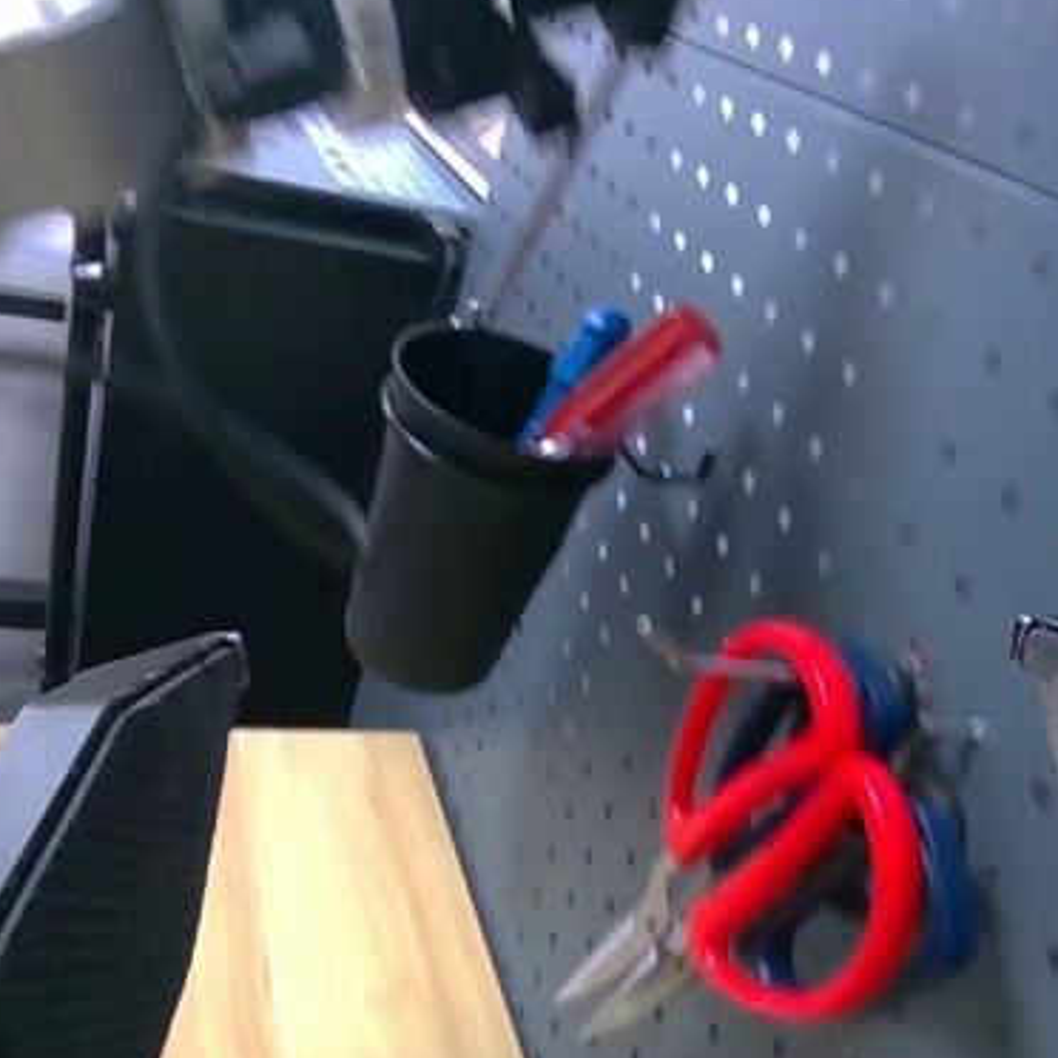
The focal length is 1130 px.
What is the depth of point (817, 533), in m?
0.316
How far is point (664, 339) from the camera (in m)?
0.351
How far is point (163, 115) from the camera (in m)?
0.249
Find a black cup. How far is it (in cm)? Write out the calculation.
Pixel: (473, 513)
Opposite edges: (375, 497), (568, 530)
Apparent size = √((568 − 375)² + (530 − 497)²) = 196 px
Physical size ≈ 6.5 cm
Distance = focal length × physical size / apparent size = 1130 × 6.5 / 196 = 37.5 cm
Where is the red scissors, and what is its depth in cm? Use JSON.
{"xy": [851, 797], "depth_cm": 24.6}
